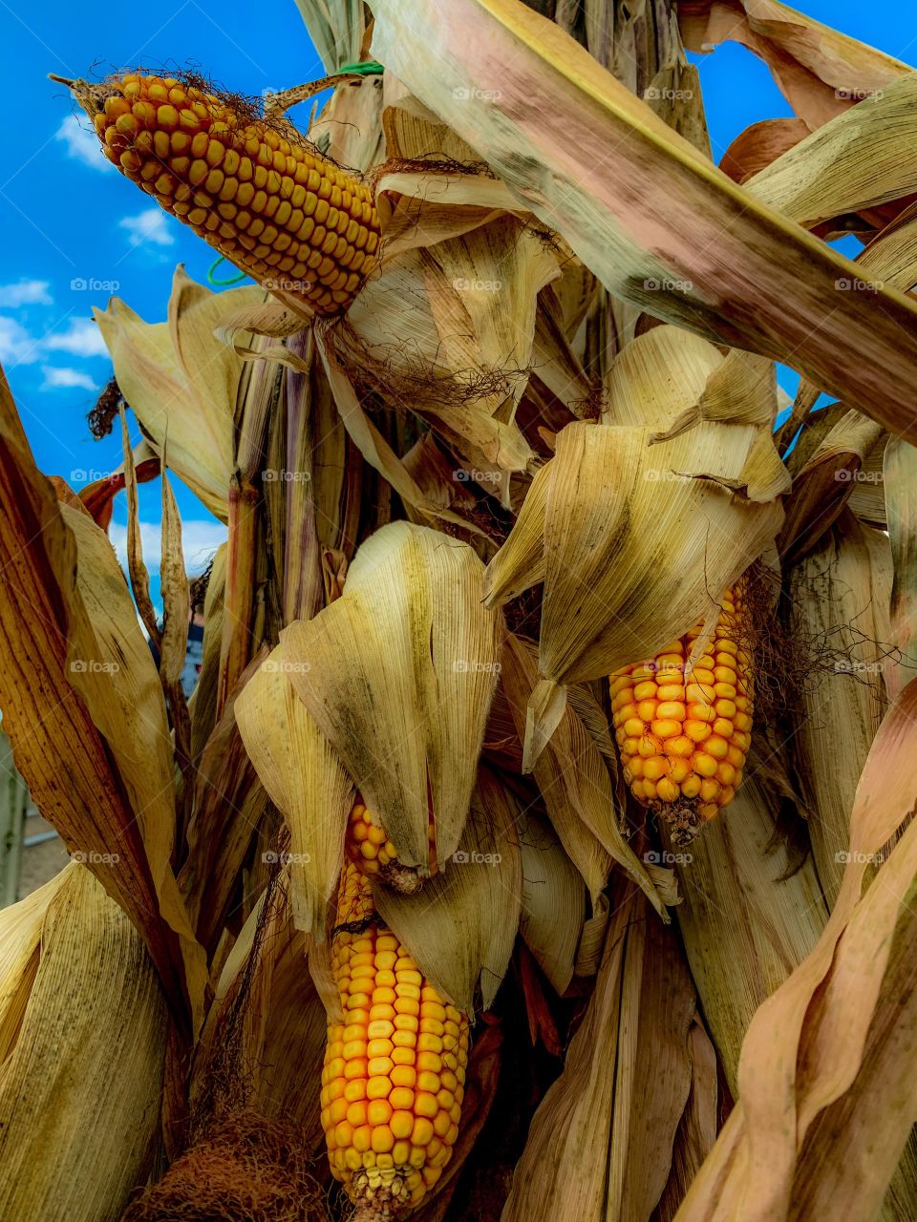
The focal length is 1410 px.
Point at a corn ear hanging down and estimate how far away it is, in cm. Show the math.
Position in the image: (240, 186)
Edges: (74, 83), (367, 271)
Size in pixels = √((367 − 74)² + (271 − 83)²) = 348 px
True size ≈ 12.6 cm
Depth = focal length × true size ÷ size in pixels = 1410 × 12.6 ÷ 348 = 51.1 cm
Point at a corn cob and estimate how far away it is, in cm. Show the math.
Position in the image: (388, 1064)
Edges: (351, 863), (398, 1214)
Size in pixels = √((398 − 351)² + (1214 − 863)²) = 354 px
True size ≈ 11.3 cm
Depth = focal length × true size ÷ size in pixels = 1410 × 11.3 ÷ 354 = 45.0 cm
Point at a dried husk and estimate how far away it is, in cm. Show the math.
Position in the image: (404, 681)
Edges: (396, 524), (420, 872)
Size in pixels = √((420 − 396)² + (872 − 524)²) = 349 px
True size ≈ 11.8 cm
Depth = focal length × true size ÷ size in pixels = 1410 × 11.8 ÷ 349 = 47.7 cm
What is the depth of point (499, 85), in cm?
46.6
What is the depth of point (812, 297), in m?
0.420
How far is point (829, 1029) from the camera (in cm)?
38.8
